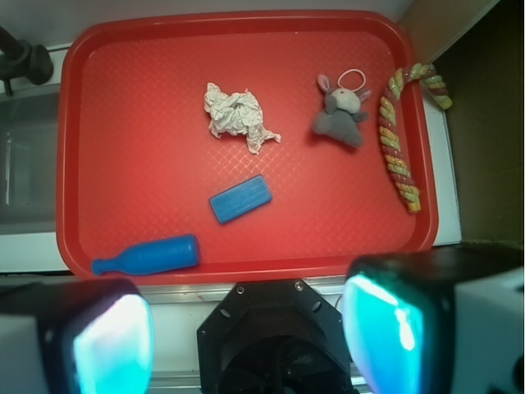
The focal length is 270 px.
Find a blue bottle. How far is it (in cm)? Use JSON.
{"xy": [172, 254], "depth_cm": 25.6}
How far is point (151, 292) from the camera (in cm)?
27.5
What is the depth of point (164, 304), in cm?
28.1
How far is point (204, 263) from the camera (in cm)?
28.0
